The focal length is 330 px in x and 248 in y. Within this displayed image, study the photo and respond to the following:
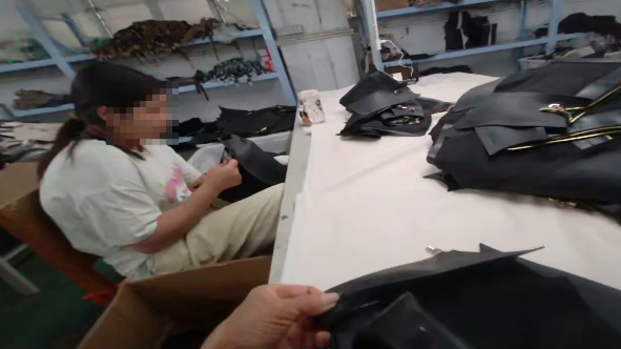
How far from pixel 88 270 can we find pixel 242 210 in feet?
1.965

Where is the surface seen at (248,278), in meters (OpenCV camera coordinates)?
(-0.152, 0.352, 0.866)

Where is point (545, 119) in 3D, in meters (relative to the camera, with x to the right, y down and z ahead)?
(0.436, -0.135, 0.546)

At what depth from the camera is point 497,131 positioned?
599mm

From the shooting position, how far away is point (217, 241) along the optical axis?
924 mm

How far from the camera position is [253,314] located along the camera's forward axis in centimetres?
23.4

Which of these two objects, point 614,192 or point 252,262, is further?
point 252,262

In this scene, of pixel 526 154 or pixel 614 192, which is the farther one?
pixel 526 154

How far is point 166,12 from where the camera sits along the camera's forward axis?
384.0 cm

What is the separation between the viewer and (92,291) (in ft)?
3.658

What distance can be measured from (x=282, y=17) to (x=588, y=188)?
3681 mm

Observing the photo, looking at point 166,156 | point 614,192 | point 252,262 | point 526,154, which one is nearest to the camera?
point 614,192

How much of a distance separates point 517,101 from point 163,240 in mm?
950

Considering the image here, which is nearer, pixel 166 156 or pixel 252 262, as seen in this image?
pixel 252 262

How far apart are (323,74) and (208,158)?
7.146 feet

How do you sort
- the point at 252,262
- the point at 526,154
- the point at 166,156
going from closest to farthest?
the point at 526,154 → the point at 252,262 → the point at 166,156

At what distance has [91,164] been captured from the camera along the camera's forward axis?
0.836 meters

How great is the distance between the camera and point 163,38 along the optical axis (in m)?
3.527

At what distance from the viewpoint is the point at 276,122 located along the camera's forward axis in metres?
2.184

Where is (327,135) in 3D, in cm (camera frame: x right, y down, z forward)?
(6.6, -18.9, 118.9)

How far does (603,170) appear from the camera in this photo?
0.436 m

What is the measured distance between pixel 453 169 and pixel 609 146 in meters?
0.254

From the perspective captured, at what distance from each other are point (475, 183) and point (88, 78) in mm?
958
